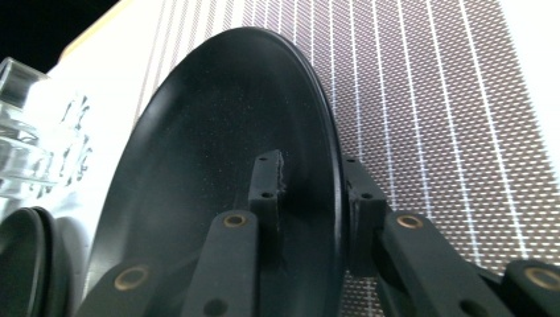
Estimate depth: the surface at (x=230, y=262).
Approx. 58 millimeters

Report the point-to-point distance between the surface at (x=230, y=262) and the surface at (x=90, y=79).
Approx. 436 millimeters

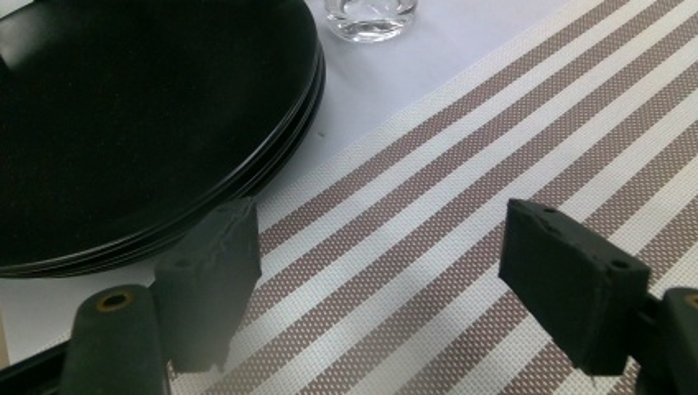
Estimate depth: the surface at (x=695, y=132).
Approx. 177 millimeters

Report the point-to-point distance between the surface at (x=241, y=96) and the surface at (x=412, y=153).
Approx. 97 millimeters

